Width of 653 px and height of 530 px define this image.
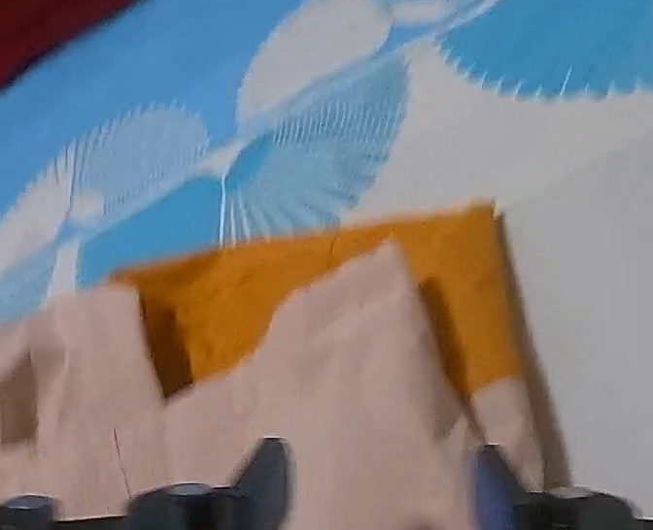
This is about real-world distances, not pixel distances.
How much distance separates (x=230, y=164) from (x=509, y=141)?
19.6 centimetres

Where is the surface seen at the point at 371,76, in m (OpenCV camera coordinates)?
(0.028, -0.123, 0.460)

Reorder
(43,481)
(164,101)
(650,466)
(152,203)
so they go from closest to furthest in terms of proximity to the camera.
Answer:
(650,466)
(43,481)
(152,203)
(164,101)

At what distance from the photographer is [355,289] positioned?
0.252 m

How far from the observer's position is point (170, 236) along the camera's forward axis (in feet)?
1.512

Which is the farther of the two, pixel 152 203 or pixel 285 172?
pixel 152 203

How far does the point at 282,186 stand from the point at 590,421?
9.58 inches

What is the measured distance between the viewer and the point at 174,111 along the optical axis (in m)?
0.576

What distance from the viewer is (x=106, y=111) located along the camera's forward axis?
0.655 m

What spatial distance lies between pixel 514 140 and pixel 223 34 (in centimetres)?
35.6

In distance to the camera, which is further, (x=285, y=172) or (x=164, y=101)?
(x=164, y=101)

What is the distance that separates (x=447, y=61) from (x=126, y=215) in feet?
0.818

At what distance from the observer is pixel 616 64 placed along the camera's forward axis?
0.352 m

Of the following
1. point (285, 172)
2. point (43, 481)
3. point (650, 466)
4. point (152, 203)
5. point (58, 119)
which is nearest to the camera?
point (650, 466)

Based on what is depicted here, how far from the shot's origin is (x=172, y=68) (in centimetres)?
63.4

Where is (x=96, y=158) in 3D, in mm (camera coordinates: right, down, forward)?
(-199, -92, 601)

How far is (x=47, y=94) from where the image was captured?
0.778 meters

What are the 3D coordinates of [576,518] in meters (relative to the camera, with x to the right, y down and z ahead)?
(0.033, 0.033, 0.087)

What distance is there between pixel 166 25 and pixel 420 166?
443 millimetres

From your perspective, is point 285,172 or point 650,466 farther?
point 285,172

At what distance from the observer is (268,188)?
43.5 cm

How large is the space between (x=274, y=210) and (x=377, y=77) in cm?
11.4

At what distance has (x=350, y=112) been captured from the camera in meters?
0.444
